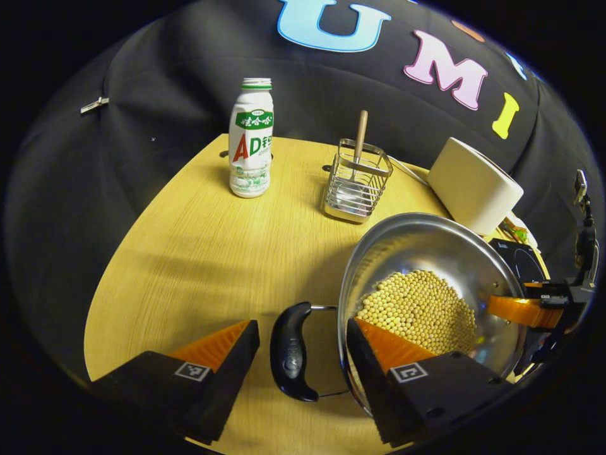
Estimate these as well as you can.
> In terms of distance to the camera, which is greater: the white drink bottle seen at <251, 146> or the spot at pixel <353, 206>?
spot at pixel <353, 206>
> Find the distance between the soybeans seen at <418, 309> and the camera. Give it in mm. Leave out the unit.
190
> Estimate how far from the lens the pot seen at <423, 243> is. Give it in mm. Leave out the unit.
224
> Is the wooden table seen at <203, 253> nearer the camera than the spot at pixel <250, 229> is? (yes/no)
yes
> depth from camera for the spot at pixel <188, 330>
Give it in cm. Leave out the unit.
13.9
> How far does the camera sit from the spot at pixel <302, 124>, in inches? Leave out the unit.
20.6
